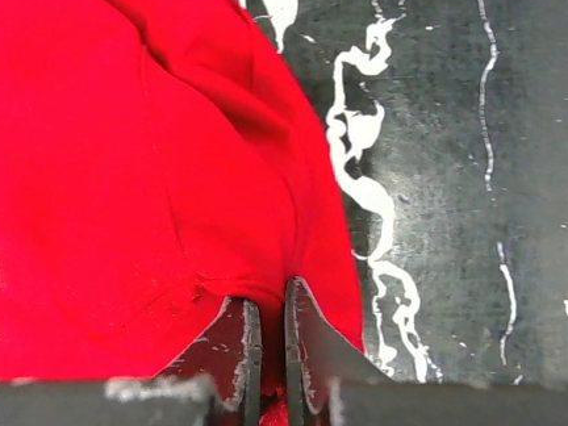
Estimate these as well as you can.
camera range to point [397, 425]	1.4 in
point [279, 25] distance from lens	8.5 in
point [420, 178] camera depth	8.6 in
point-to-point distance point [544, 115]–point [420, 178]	2.2 in
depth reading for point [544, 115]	8.3 in
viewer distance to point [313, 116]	7.8 in
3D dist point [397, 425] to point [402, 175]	7.5 in
